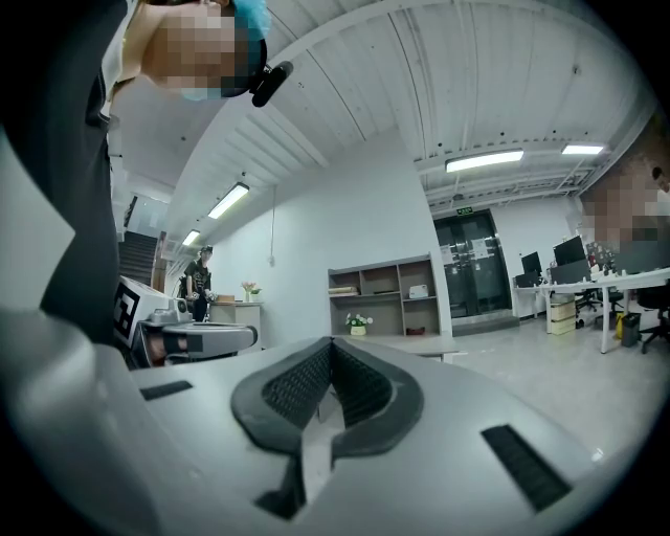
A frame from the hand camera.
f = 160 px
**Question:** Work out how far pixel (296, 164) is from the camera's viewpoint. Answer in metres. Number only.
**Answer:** 2.10

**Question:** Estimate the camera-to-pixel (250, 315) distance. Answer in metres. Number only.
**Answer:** 1.70

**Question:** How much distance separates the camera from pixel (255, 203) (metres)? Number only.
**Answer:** 2.69

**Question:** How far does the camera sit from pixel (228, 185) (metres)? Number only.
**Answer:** 2.25

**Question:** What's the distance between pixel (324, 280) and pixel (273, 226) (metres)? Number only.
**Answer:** 1.24

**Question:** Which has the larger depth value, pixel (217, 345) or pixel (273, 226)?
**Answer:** pixel (273, 226)

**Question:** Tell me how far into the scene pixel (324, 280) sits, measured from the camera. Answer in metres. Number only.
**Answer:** 1.66

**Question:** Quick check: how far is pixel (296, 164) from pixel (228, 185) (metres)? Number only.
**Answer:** 1.26

